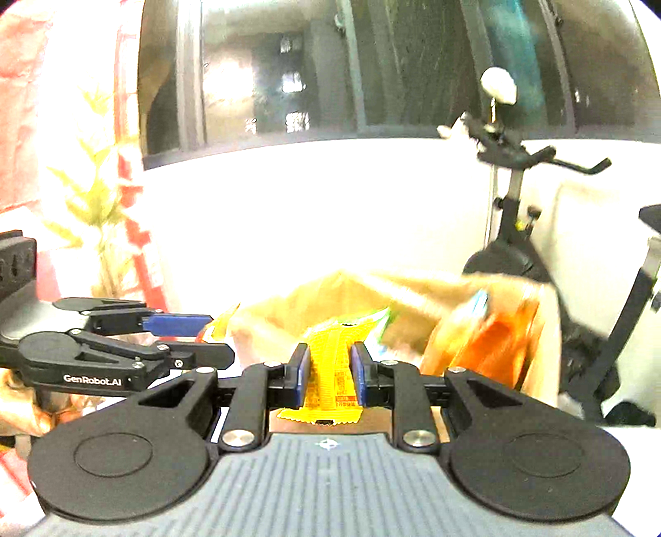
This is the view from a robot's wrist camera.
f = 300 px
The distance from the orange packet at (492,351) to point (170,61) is 164.1 centimetres.
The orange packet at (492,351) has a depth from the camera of 22.4 centimetres.
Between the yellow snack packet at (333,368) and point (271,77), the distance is 149.1 centimetres.
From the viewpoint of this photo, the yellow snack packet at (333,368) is 13.6 centimetres away.
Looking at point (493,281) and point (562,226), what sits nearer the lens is point (493,281).
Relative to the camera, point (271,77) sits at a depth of 123.3 centimetres.
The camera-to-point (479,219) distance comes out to 145.8 centimetres.
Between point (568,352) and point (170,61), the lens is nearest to point (568,352).
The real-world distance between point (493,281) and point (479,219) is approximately 131.5 centimetres.
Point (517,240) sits 104.2 centimetres from the camera.
